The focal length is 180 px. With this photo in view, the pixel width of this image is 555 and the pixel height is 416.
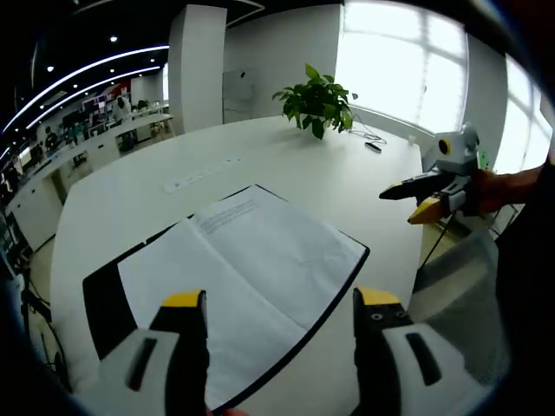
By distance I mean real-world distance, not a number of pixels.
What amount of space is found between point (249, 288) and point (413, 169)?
0.906 metres

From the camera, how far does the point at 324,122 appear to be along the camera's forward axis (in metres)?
0.774

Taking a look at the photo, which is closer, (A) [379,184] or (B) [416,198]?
(B) [416,198]

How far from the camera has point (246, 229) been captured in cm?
33.0

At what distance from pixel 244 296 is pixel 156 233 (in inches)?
9.00

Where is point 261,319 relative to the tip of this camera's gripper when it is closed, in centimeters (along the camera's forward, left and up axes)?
(8.6, 2.7, -8.4)

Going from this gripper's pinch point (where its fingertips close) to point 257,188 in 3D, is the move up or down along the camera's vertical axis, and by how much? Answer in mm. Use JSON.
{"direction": "up", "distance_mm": 107}

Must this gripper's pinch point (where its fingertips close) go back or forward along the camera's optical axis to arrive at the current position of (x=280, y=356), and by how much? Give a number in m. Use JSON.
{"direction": "forward", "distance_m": 0.048}

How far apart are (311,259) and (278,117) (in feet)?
4.504

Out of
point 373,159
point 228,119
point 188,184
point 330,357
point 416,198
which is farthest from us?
point 228,119

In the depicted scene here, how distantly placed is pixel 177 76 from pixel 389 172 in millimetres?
2896

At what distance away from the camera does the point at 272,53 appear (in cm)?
211.3

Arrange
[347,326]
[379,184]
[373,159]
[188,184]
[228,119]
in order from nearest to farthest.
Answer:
[347,326], [188,184], [379,184], [373,159], [228,119]

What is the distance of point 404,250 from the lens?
31.0 centimetres

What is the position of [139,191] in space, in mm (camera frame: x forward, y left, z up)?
(421, 414, 47)

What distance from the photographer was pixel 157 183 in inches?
18.20

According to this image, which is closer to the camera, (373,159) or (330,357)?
(330,357)

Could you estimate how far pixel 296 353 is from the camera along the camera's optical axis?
0.563ft

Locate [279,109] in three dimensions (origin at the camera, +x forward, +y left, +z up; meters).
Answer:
(2.582, -0.002, 1.549)

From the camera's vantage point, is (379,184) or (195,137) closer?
(379,184)

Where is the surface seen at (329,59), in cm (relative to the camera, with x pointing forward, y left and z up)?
(178.2, -67.8, 200.2)

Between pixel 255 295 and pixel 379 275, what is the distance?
8.26 inches

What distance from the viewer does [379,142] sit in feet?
3.426

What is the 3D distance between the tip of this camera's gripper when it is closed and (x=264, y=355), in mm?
128

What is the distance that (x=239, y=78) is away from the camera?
8.598 feet

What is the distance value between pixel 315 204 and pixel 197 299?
365 millimetres

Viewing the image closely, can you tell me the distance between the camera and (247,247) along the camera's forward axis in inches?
11.62
